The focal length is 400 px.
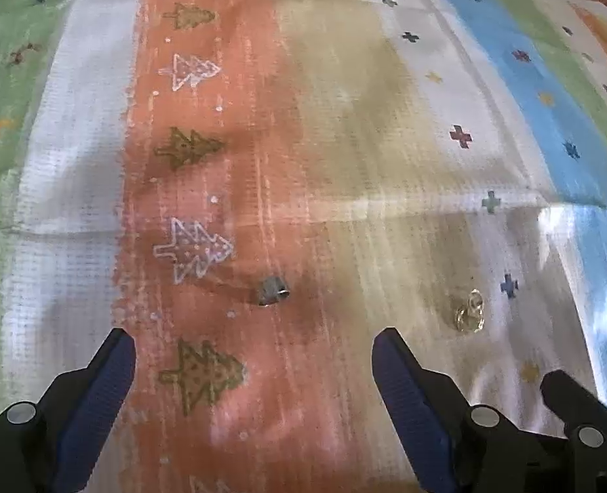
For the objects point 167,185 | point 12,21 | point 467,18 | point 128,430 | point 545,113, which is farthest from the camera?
point 467,18

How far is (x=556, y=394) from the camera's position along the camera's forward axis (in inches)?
5.05

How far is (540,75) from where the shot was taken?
0.341 meters

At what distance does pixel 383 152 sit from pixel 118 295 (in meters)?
0.178

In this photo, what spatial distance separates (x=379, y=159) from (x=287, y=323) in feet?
0.385

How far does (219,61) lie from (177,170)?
97 mm

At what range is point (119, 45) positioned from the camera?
0.247 metres

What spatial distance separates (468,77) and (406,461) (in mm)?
291

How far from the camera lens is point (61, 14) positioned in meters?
0.251

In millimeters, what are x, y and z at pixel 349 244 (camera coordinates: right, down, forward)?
(25, -1, 221)

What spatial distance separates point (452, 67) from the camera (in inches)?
11.89

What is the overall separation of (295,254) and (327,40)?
182 mm

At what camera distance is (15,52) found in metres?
0.230

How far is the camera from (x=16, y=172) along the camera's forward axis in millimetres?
193

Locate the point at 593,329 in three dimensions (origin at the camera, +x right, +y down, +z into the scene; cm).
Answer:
(21.0, 6.0, 23.0)

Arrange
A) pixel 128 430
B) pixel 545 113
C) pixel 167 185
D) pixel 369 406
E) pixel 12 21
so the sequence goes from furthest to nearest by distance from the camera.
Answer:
pixel 545 113
pixel 12 21
pixel 167 185
pixel 369 406
pixel 128 430

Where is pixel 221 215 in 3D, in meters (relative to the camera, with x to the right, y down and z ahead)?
(-0.044, -0.017, 0.214)

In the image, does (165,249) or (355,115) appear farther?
(355,115)

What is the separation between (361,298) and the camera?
0.211 meters

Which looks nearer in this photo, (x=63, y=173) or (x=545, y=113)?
(x=63, y=173)

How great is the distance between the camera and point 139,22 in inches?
10.22

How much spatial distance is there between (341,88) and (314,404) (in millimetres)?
206

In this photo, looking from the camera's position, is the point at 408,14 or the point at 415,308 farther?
the point at 408,14
